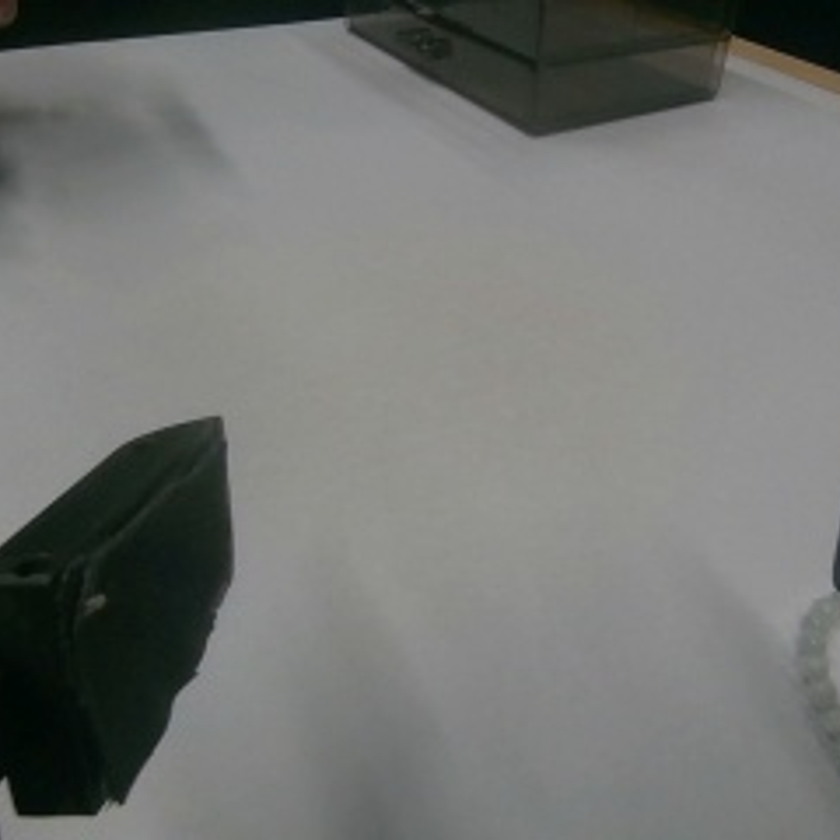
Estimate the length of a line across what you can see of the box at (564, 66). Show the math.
Real size ≈ 18.2 cm
Edges: (411, 66), (722, 66)
Size in the image = 722 - 411 = 311 px
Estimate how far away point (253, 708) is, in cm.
15.7
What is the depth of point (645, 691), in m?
0.160
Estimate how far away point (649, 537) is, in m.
0.192
